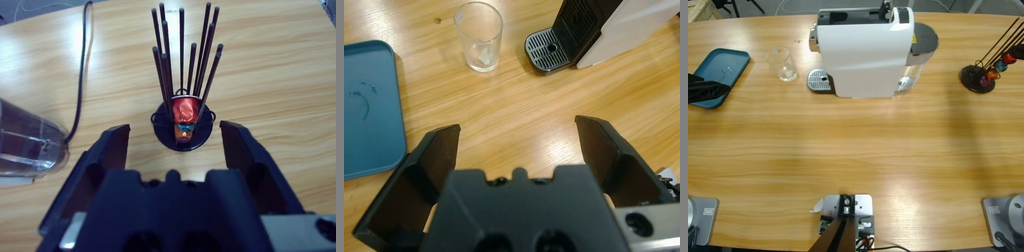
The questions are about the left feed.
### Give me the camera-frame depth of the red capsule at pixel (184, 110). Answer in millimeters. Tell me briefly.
Around 162 mm.

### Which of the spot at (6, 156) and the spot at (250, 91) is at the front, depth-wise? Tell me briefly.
Going with the spot at (6, 156).

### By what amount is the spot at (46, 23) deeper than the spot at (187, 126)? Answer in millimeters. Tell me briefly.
My estimate is 199 mm.

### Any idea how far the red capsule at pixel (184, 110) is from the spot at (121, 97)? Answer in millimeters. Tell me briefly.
198 mm or so.

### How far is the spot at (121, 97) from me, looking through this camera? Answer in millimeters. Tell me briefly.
About 315 mm.

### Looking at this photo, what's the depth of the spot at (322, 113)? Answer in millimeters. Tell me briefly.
The spot at (322, 113) sits about 293 mm away.

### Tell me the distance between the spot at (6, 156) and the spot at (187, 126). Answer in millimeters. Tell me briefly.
Roughly 219 mm in a straight line.

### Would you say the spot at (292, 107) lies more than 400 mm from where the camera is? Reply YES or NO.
NO

